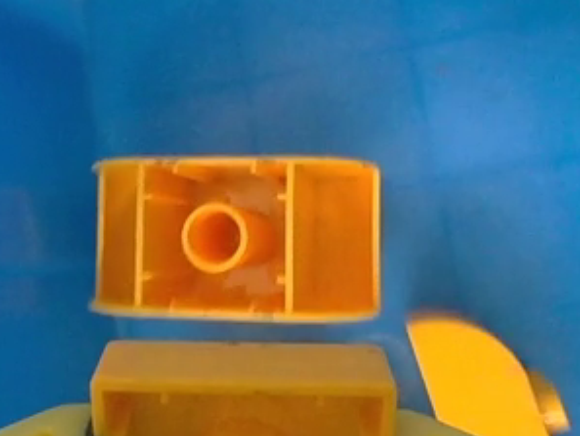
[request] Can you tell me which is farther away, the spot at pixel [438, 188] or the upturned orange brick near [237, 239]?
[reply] The spot at pixel [438, 188].
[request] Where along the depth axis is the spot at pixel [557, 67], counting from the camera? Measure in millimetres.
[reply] 182 mm.
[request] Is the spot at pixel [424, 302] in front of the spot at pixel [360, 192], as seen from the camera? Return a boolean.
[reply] False
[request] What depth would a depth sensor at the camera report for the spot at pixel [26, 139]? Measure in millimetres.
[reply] 161 mm.
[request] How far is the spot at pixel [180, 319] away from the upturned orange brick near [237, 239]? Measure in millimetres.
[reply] 36 mm.
